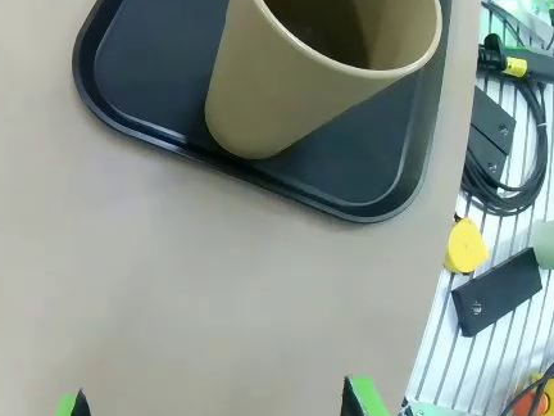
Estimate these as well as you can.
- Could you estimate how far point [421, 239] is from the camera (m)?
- Approximately 0.335 metres.
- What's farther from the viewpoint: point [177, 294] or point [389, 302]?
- Point [389, 302] is farther.
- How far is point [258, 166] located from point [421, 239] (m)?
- 0.135 metres
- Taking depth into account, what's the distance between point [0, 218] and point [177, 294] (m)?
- 0.118 metres
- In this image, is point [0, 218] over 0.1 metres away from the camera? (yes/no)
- yes
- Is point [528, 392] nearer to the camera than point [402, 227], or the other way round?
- Point [402, 227] is nearer the lens.
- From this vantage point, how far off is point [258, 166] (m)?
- The depth is 0.294 metres.
